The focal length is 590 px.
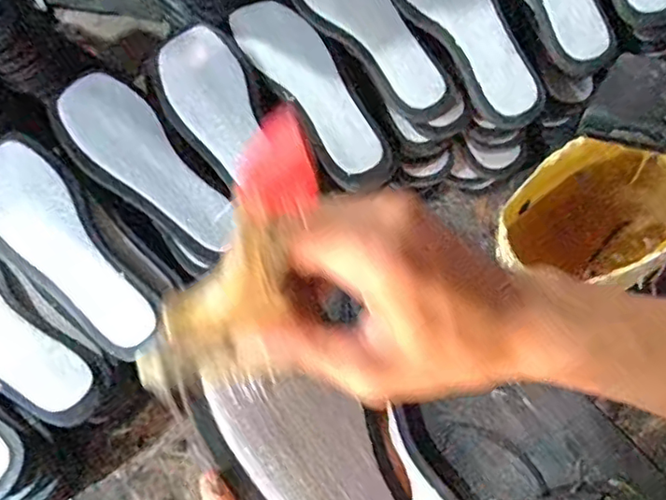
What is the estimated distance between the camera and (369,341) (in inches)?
9.52

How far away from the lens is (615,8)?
0.57m

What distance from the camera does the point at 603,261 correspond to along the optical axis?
0.54 m

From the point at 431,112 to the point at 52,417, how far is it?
16.92 inches

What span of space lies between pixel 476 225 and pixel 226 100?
29.4cm

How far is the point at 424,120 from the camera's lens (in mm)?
568

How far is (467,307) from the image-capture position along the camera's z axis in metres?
0.23

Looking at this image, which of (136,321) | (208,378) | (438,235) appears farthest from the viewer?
(136,321)

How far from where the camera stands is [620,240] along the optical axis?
53.9 cm

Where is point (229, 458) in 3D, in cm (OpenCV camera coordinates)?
(-4.8, 10.0, 28.6)

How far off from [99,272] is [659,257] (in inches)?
19.12

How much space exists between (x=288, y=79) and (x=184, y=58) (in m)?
0.10

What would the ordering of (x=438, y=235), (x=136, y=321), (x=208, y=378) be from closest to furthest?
1. (x=438, y=235)
2. (x=208, y=378)
3. (x=136, y=321)

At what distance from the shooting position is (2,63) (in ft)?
2.25

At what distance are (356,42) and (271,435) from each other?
0.43 meters

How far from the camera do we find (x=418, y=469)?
540mm

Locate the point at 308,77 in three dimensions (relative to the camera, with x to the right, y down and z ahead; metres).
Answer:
(-0.021, -0.167, 0.580)

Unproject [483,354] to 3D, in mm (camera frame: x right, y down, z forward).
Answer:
(64, 44, 242)

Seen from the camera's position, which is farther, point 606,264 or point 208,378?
point 606,264

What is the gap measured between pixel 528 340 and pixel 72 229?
17.60 inches

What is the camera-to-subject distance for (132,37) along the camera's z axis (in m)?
0.83

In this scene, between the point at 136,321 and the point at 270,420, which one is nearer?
the point at 270,420

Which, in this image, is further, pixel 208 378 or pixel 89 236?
pixel 89 236
